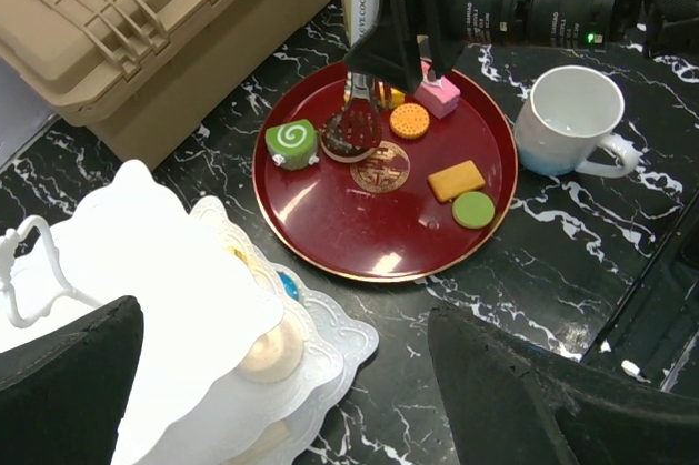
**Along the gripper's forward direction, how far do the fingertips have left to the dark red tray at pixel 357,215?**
around 30 cm

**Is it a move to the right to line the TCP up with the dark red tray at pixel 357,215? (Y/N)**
Y

